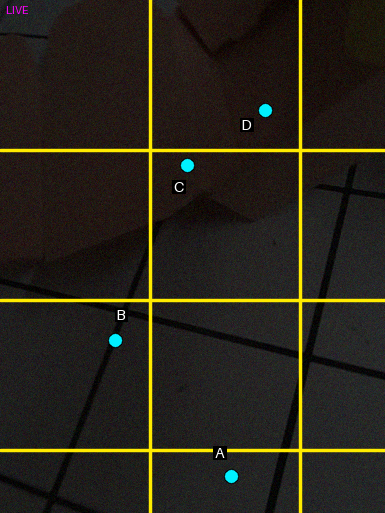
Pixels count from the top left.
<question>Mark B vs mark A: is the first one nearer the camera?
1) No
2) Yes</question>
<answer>1</answer>
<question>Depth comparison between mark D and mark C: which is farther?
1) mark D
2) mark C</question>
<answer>1</answer>
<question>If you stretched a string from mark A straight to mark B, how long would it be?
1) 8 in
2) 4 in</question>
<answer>2</answer>
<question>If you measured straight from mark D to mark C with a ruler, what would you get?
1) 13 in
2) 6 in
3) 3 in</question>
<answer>3</answer>
